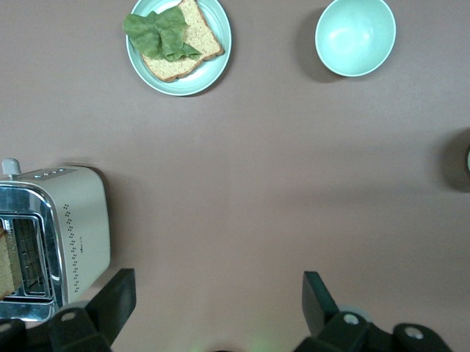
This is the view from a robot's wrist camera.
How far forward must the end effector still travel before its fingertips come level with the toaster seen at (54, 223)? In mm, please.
287 mm
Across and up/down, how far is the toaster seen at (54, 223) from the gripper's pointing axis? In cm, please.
Left: 28.4 cm / down: 3.4 cm
